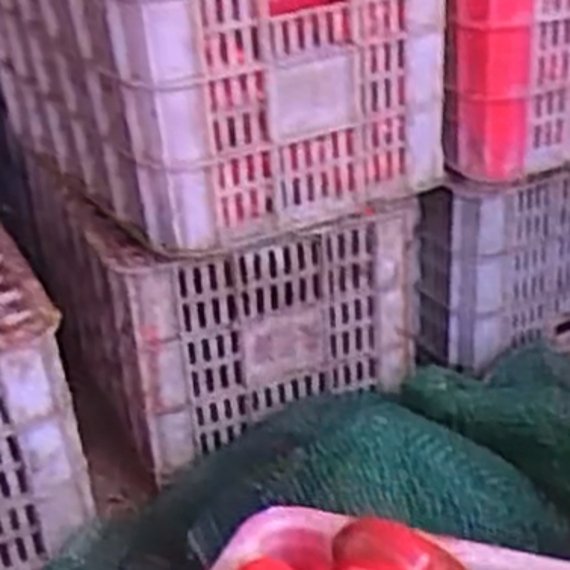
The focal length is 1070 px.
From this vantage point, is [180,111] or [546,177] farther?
[546,177]

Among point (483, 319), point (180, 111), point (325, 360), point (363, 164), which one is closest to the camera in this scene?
point (180, 111)

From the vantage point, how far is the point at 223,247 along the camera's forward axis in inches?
41.58

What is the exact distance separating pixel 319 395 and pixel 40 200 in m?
0.450

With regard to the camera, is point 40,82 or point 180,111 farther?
point 40,82

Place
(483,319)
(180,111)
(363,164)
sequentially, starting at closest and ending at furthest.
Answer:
(180,111)
(363,164)
(483,319)

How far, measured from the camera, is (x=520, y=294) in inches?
52.07

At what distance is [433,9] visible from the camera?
1058 millimetres

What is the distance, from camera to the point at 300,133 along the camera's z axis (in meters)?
1.024

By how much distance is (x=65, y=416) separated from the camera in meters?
1.003

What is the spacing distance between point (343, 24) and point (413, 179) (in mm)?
205

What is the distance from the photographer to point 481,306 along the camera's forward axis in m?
1.307

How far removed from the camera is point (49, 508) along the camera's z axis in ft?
3.396

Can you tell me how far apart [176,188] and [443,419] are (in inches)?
15.70

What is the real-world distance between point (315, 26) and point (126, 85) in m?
0.178

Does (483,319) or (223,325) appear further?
(483,319)

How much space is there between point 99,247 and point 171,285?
3.24 inches

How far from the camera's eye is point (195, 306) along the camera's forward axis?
1.090 meters

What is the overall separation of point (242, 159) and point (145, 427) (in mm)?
336

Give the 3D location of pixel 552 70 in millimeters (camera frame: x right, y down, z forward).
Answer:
(294, -235, 1180)

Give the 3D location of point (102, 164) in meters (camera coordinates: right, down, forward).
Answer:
(-0.183, -0.120, 1.111)

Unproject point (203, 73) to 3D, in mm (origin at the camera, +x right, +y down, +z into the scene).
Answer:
(-69, -181, 948)

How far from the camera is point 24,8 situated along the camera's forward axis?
110.1cm
